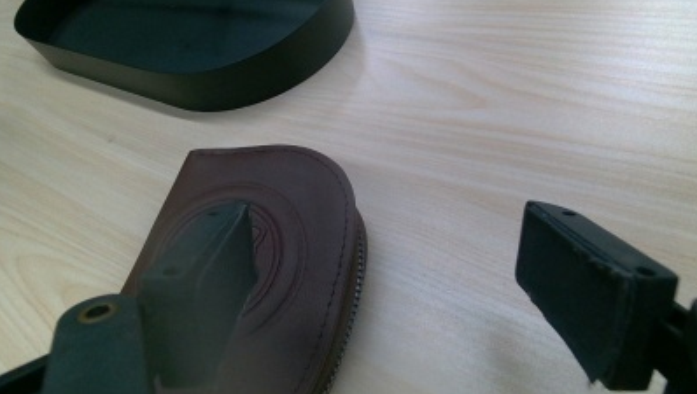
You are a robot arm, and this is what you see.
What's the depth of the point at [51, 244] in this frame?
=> 0.199 metres
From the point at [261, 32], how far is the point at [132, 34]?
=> 0.124 metres
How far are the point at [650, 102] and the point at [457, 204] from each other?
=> 0.100 metres
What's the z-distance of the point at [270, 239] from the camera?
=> 0.136 metres
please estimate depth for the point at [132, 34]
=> 0.307 metres
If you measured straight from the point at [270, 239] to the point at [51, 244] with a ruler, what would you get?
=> 0.143 metres
